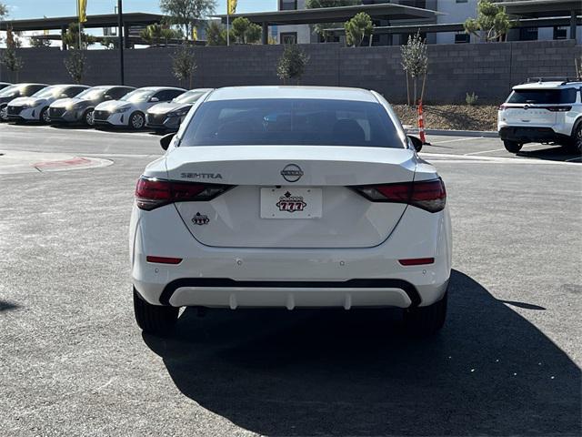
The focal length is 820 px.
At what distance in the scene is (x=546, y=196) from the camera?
39.9 feet

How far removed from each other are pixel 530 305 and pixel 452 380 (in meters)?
1.83

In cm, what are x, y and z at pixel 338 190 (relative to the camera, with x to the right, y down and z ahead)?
(27, -15, 455)

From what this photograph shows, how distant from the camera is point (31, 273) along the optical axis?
279 inches

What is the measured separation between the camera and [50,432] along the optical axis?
3.88m

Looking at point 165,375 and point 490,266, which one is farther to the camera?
point 490,266

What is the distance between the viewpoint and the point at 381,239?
15.0 ft

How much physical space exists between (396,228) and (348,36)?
42190mm

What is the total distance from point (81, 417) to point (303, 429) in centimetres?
111

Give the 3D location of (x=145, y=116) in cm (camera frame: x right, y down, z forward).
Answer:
(-483, -341, 2722)

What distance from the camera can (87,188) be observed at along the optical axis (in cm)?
1262

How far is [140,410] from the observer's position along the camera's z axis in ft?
13.7

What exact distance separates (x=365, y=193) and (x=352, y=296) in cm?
58

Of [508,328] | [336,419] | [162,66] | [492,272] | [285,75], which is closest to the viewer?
[336,419]

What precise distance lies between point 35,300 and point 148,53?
39.2m

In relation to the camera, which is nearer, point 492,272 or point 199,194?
point 199,194

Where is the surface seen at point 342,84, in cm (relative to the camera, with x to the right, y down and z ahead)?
(226, -591, 3600)

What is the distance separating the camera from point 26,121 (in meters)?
31.3

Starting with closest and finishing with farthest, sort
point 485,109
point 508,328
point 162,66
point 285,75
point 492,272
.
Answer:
point 508,328 → point 492,272 → point 485,109 → point 285,75 → point 162,66

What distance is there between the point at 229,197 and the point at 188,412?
1185 mm

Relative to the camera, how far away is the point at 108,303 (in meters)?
6.22

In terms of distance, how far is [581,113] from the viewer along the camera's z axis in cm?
1911
